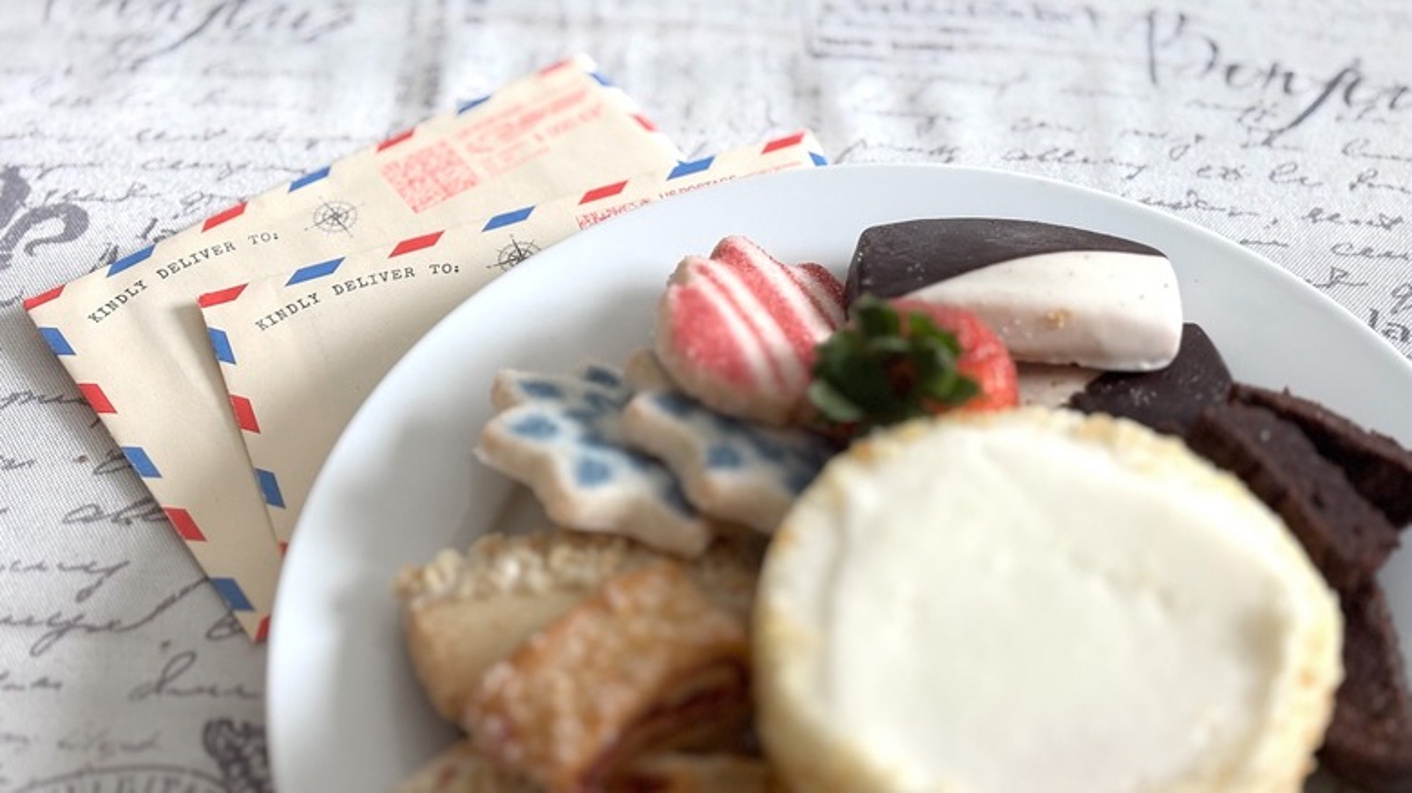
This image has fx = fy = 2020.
Q1. Of the two, the airmail envelope seen at [286, 225] and the blue floral iced cookie seen at [587, 458], which one is farther back? Answer in a sentence.
A1. Depth comparison of the airmail envelope seen at [286, 225] and the blue floral iced cookie seen at [587, 458]: the farther is the airmail envelope.

Q2. Distance from the blue floral iced cookie seen at [587, 458] to the airmail envelope seen at [286, 225], in centimeters? Answer in a sentence.
A2. The distance of the airmail envelope seen at [286, 225] from the blue floral iced cookie seen at [587, 458] is about 14 centimeters.

